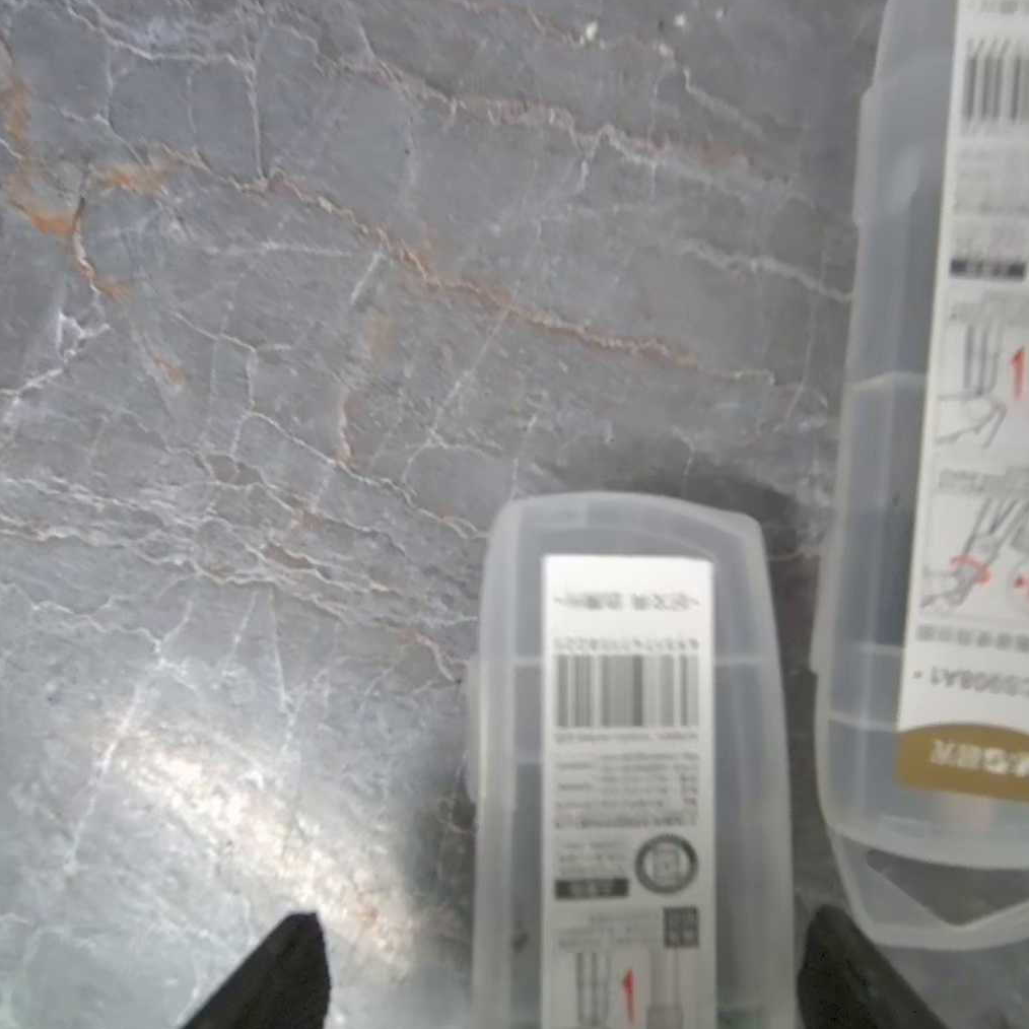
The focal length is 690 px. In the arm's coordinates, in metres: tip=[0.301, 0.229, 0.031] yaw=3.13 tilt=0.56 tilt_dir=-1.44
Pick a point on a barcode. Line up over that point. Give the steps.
Barcode: pixel (612, 691)
Spot straight below the gripper: (553, 958)
Gap right in the image ≈ 0.009 m
Gap up in the image ≈ 0.034 m
Image right, in the arm's axes = (cos(yaw), sin(yaw)) = (cos(3.13), sin(3.13)) = (-1.000, 0.012)
Image up, in the arm's axes = (-sin(yaw), cos(yaw)) = (-0.012, -1.000)
Move = gap right × image right + gap up × image up = 0.009 × (-1.000, 0.012) + 0.034 × (-0.012, -1.000) = (-0.009, -0.034) m
Goal = tip + move = (0.301, 0.229) + (-0.009, -0.034) = (0.292, 0.195) m
Distance to move = √((-0.009)² + (-0.034)²) = 0.035 m
Lined up to begin with (within 0.02 m)? 0.035 ≥ 0.02, so no
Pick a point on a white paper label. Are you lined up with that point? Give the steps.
White paper label: pixel (626, 610)
Spot straight below the gripper: (553, 958)
Gap right in the image ≈ 0.010 m
Gap up in the image ≈ 0.045 m
Image right, in the arm's axes = (cos(yaw), sin(yaw)) = (cos(3.13), sin(3.13)) = (-1.000, 0.012)
Image up, in the arm's axes = (-sin(yaw), cos(yaw)) = (-0.012, -1.000)
Move = gap right × image right + gap up × image up = 0.010 × (-1.000, 0.012) + 0.045 × (-0.012, -1.000) = (-0.011, -0.045) m
Goal = tip + move = (0.301, 0.229) + (-0.011, -0.045) = (0.290, 0.184) m
Distance to move = √((-0.011)² + (-0.045)²) = 0.046 m
Lined up (within 0.02 m)? 0.046 ≥ 0.02, so no
